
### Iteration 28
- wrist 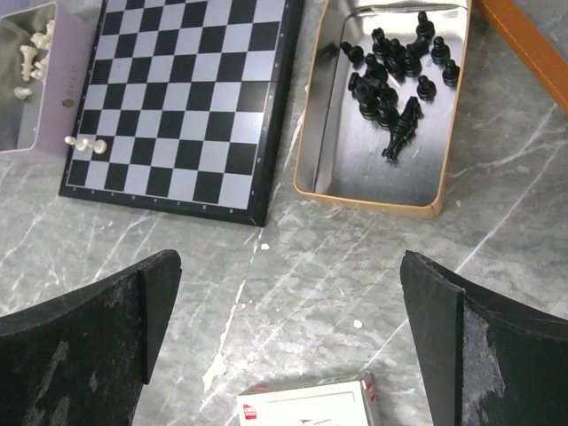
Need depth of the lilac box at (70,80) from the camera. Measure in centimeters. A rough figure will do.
~50 cm
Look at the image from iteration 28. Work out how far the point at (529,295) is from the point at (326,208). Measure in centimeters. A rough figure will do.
~18 cm

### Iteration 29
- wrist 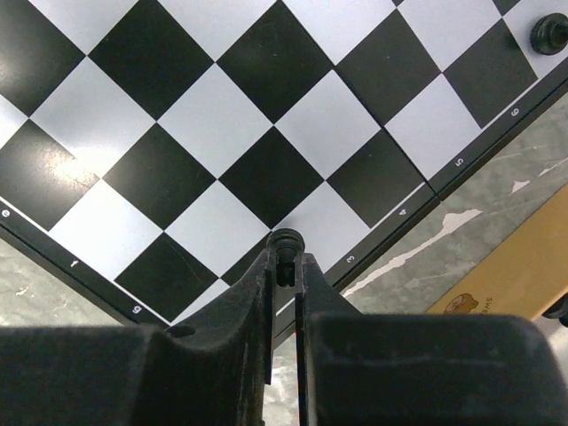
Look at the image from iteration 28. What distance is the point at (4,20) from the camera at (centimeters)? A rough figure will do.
~53 cm
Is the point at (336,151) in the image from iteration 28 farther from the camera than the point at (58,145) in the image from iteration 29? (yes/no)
yes
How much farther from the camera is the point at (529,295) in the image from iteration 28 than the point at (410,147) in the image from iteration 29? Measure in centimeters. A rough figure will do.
12 cm
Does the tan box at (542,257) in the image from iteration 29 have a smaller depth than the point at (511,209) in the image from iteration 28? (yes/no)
yes
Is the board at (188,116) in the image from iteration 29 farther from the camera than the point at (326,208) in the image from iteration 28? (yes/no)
no
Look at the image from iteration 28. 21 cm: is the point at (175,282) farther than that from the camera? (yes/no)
no
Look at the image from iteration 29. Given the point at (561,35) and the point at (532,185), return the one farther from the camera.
the point at (532,185)
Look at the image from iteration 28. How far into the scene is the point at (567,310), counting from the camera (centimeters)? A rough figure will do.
~27 cm
